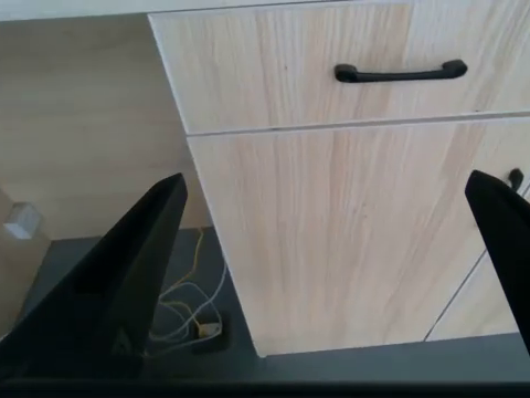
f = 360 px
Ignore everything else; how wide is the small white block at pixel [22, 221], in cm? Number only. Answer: 11.1
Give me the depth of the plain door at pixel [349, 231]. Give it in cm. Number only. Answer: 62.5
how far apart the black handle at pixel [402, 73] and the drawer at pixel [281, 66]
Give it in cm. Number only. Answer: 12.3
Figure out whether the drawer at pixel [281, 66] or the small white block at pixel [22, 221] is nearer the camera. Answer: drawer
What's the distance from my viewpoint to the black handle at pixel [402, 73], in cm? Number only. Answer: 36.3
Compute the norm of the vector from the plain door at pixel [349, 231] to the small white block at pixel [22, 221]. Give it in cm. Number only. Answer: 115.2
